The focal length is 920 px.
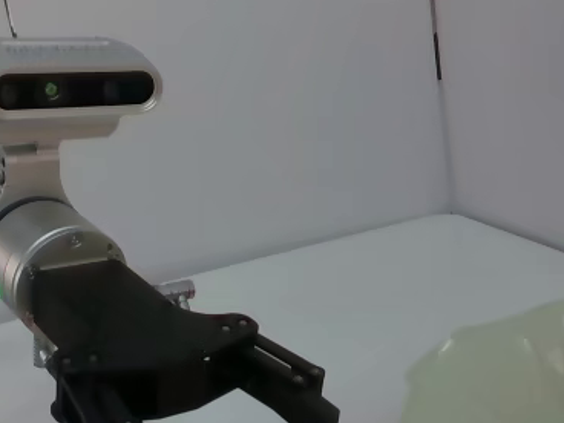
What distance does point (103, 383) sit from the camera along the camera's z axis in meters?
0.321

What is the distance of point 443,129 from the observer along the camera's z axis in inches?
38.28

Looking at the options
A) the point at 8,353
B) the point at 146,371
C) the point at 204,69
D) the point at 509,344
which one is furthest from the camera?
the point at 204,69

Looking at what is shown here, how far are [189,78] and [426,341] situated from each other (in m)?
0.349

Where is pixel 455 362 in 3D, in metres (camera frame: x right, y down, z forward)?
(0.097, 0.084, 0.523)

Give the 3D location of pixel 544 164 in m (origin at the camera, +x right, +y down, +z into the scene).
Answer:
(0.226, -0.040, 0.830)

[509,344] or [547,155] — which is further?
[547,155]

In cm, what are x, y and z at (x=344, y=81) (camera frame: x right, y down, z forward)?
(6.0, -12.6, 92.5)

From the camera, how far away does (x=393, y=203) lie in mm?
975

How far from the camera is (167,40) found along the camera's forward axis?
2.815 feet

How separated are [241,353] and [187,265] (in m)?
0.575

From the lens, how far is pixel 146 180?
34.78 inches

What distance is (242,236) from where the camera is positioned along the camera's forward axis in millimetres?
930

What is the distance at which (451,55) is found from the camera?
932mm

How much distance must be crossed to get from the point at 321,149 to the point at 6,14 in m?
0.325

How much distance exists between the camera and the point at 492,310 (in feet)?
2.357

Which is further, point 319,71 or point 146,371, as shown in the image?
point 319,71

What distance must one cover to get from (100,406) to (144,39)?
23.16 inches

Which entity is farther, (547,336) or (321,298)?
(321,298)

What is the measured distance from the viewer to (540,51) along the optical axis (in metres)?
0.800

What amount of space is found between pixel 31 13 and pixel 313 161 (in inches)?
12.00

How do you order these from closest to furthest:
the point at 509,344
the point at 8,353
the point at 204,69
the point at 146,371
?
the point at 146,371 < the point at 509,344 < the point at 8,353 < the point at 204,69

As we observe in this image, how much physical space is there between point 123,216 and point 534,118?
1.254 ft
